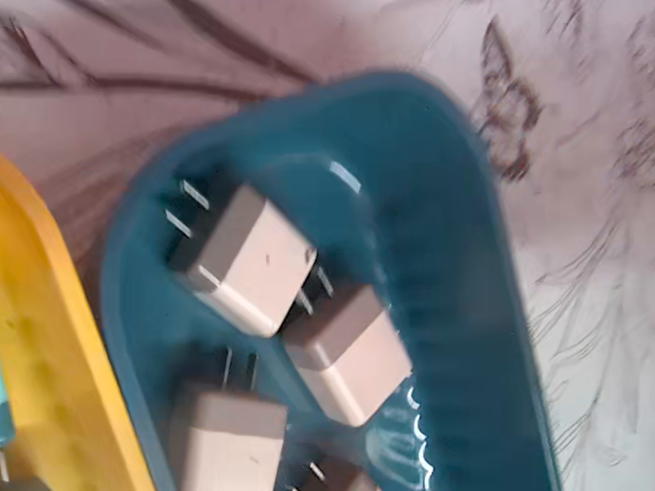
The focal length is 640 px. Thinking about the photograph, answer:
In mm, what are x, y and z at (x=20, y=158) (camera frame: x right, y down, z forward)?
(-110, -29, 217)

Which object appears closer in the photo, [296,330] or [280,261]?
[280,261]

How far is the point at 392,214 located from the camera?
11.63 inches

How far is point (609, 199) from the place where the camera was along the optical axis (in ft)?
1.361

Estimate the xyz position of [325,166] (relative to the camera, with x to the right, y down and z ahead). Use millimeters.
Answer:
(-4, -32, 290)

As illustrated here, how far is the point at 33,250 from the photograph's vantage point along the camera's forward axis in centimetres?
17.0

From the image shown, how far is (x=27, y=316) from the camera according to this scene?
0.657 ft

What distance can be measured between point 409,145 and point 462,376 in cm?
10.1

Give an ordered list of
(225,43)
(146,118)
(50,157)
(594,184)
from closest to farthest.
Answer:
(50,157)
(146,118)
(225,43)
(594,184)

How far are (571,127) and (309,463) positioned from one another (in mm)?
237

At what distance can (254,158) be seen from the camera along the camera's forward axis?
26.4cm

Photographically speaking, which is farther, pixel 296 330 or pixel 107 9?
pixel 296 330

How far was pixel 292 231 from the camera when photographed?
24.6 cm

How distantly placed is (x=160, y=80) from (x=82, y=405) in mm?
124

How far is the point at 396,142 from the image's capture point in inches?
10.62

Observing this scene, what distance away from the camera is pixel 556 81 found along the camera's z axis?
0.388 meters

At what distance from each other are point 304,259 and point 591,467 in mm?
261

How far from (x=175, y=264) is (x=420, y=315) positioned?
121 millimetres

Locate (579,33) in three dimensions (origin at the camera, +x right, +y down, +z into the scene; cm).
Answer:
(13.7, -10.9, 40.0)

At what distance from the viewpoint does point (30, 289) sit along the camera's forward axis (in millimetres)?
187

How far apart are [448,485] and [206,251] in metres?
0.178

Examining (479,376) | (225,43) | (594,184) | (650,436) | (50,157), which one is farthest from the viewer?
(650,436)
